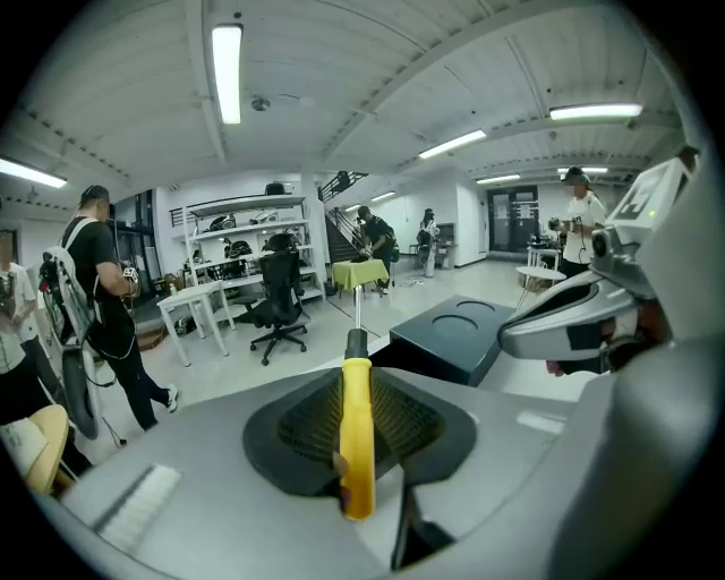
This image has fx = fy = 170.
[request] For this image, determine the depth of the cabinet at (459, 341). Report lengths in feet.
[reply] 0.8 feet.
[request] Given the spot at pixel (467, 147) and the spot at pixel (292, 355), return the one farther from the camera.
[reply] The spot at pixel (467, 147).
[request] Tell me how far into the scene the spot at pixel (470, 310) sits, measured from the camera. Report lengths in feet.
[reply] 1.0 feet.
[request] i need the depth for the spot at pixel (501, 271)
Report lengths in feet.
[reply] 12.1 feet.
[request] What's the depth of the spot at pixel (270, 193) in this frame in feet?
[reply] 7.6 feet.
